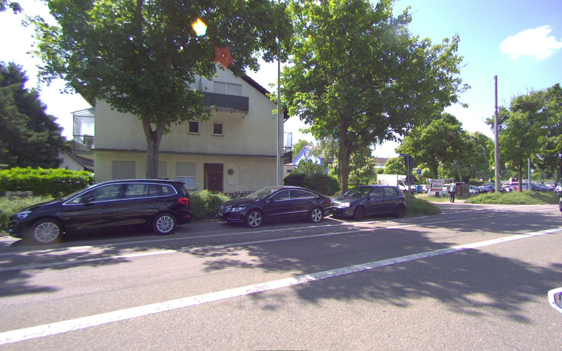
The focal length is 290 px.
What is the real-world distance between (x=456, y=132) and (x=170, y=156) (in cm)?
2731

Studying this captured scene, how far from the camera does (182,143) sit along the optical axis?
1887cm

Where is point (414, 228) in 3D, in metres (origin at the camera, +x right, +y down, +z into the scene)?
(4.17, 1.54, 9.12)

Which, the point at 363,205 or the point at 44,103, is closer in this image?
the point at 363,205

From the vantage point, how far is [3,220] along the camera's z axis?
340 inches

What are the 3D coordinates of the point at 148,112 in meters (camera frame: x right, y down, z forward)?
(-4.92, -2.30, 10.54)

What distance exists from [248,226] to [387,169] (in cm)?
4994

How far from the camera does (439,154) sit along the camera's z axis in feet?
115

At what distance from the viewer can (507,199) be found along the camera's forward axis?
2356 cm

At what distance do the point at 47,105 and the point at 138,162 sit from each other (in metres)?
32.3

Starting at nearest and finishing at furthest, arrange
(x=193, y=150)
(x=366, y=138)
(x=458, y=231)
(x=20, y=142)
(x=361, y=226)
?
(x=458, y=231) < (x=361, y=226) < (x=366, y=138) < (x=193, y=150) < (x=20, y=142)

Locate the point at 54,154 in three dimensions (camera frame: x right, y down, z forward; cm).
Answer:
(-3447, -334, 4346)

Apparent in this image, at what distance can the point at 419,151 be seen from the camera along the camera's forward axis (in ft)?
99.1

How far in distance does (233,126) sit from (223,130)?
2.46ft

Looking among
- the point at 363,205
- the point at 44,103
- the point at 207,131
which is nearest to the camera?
the point at 363,205

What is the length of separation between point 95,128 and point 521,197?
31.6m

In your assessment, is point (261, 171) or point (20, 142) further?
point (20, 142)

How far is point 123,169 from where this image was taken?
57.9ft

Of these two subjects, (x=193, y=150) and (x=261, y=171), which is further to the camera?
(x=261, y=171)

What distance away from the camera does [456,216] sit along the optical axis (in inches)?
494

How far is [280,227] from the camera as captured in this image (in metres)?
9.76

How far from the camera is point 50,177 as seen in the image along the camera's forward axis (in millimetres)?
12454

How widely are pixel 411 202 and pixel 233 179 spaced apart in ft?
37.3
